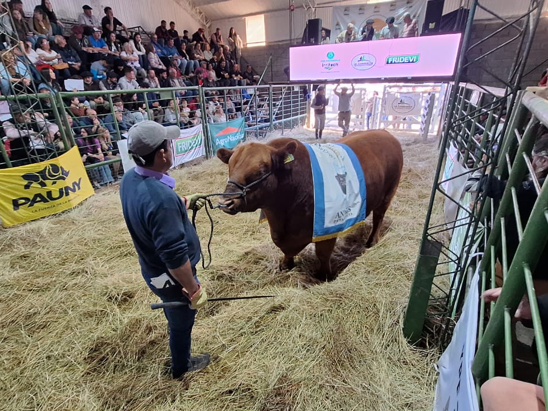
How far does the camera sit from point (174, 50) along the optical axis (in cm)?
1081

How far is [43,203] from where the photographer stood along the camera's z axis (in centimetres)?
407

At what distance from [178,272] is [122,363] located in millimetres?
1166

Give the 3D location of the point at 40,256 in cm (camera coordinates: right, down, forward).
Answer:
(-263, 58, 322)

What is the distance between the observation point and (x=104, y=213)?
421 cm

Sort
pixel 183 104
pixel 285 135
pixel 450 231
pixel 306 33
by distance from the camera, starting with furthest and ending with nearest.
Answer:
pixel 306 33 → pixel 285 135 → pixel 183 104 → pixel 450 231

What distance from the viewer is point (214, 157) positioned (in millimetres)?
7182

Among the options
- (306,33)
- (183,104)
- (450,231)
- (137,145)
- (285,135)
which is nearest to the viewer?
(137,145)

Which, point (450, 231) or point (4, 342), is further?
point (450, 231)

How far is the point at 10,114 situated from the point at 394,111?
10.4m

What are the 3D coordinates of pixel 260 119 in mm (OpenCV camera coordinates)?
(-464, -2935, 9881)

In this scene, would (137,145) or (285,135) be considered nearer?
(137,145)

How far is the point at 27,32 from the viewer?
21.6ft

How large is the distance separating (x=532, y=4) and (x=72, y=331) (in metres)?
3.53

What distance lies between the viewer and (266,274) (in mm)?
2941

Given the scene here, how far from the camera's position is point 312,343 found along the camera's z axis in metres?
2.02

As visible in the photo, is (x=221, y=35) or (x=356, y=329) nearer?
(x=356, y=329)

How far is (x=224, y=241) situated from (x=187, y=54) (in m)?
10.7

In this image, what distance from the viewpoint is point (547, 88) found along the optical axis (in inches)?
48.4

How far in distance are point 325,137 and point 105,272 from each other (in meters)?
8.34

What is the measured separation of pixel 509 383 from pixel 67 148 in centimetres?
586

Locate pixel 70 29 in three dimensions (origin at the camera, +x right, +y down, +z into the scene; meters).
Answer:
(-6.08, -5.24, 8.54)

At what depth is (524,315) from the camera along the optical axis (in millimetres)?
1053
